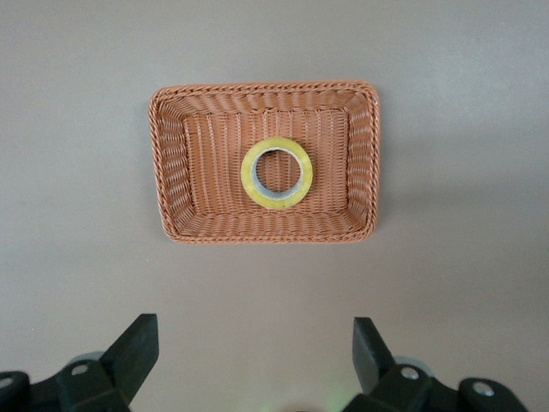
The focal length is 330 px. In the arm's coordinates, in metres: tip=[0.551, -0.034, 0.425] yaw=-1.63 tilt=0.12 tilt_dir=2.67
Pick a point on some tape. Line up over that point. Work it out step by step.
Tape: at (266, 197)
Going straight down, the gripper lands at: (282, 202)
Gap right in the image ≈ -0.025 m
Gap up in the image ≈ 0.009 m
Image right, in the arm's axes = (cos(yaw), sin(yaw)) = (cos(-1.63), sin(-1.63)) = (-0.059, -0.998)
Image up, in the arm's axes = (-sin(yaw), cos(yaw)) = (0.998, -0.059)
Move = gap right * image right + gap up * image up = -0.025 * (-0.059, -0.998) + 0.009 * (0.998, -0.059) = (0.010, 0.024) m
Target = tip + move = (0.551, -0.034) + (0.010, 0.024) = (0.561, -0.010) m
Distance to move = sqrt(0.010^2 + 0.024^2) = 0.026 m
Lined up before moving (within 0.02 m)? 0.026 >= 0.02, so no
